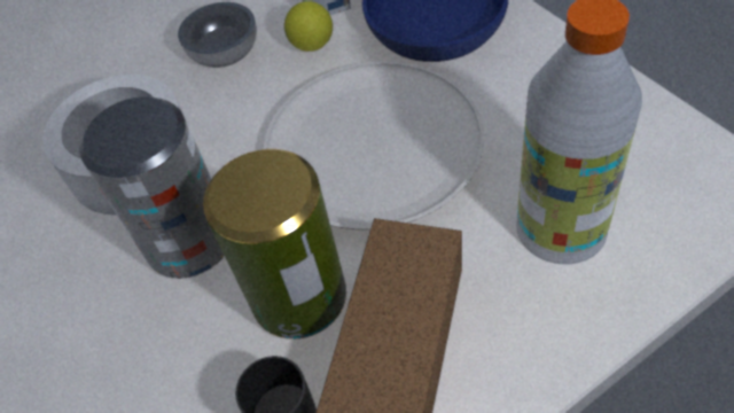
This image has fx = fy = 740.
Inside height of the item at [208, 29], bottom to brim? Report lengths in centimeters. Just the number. 2.0
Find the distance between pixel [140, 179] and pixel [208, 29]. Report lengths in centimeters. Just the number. 28.4
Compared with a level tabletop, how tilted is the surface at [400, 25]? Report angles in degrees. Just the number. 0
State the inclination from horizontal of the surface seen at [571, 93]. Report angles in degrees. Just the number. 64
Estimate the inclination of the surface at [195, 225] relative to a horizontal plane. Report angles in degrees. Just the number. 90
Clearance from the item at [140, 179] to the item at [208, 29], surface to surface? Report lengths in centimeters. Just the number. 14.3
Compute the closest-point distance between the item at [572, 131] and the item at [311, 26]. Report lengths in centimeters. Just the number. 22.9
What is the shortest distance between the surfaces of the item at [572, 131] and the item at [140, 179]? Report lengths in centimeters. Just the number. 20.4
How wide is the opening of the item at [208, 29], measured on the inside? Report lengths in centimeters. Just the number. 6.0
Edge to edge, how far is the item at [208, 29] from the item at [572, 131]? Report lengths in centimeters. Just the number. 27.8
